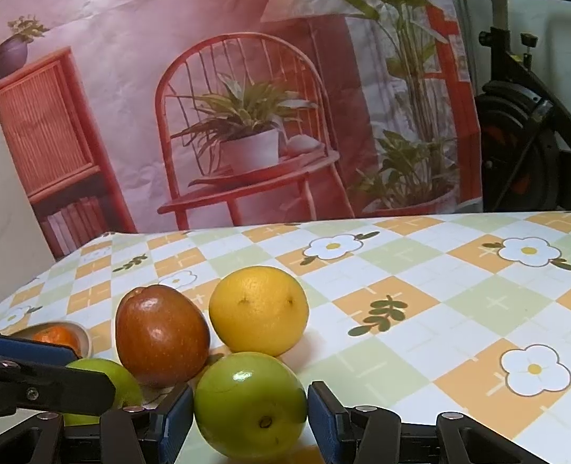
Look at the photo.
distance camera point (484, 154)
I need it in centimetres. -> 118.0 cm
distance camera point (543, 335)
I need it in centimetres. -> 18.8 cm
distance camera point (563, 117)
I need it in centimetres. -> 87.8 cm
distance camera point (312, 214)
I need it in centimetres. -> 100.5 cm
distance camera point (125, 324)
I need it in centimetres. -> 21.6 cm
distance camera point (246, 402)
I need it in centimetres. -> 12.6 cm
